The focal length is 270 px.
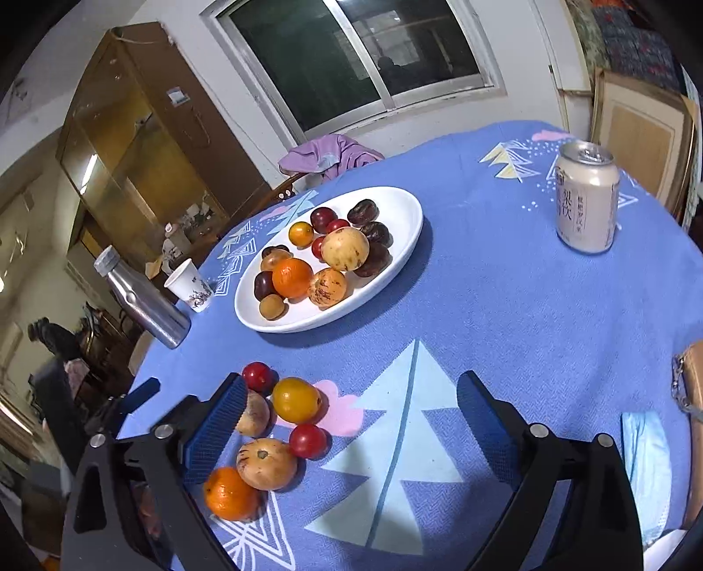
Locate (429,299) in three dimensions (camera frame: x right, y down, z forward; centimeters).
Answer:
(6.8, 0.0, 23.7)

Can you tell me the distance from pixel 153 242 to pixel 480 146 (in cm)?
194.7

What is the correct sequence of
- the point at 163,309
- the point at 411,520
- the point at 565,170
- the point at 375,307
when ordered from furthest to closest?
the point at 163,309
the point at 375,307
the point at 565,170
the point at 411,520

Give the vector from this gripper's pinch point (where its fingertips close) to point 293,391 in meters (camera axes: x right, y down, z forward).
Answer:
(-0.046, 0.033, 0.064)

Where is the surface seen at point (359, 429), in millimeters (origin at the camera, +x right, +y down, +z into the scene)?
(4, 96, 184)

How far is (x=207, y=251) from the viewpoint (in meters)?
1.13

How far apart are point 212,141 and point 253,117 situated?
0.26 m

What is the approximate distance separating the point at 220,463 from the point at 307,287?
212mm

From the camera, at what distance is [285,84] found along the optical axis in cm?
111.6

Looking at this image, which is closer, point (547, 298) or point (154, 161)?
point (547, 298)

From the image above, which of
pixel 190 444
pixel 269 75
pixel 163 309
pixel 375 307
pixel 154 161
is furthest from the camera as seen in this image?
pixel 269 75

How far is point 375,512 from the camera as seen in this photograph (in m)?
0.14

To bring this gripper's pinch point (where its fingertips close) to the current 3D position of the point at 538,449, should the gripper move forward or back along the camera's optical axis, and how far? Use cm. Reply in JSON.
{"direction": "back", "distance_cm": 7.3}

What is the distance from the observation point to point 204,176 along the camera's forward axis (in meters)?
1.03

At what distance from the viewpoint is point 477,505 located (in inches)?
4.39

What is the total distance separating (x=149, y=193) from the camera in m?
1.14

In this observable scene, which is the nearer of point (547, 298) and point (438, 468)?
point (438, 468)

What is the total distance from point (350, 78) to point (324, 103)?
0.692 ft

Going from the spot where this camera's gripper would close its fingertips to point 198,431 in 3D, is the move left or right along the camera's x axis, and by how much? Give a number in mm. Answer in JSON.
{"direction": "left", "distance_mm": 51}

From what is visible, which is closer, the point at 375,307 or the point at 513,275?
the point at 513,275

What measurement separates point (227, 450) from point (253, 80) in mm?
1621

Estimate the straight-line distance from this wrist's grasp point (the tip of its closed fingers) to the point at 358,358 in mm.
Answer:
100

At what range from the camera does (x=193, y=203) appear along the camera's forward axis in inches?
54.77

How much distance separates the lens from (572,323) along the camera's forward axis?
0.505 ft

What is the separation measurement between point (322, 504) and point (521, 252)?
0.898 ft

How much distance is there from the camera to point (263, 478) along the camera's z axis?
0.15 metres

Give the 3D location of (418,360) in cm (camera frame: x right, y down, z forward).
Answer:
(5.0, 4.7, 20.2)
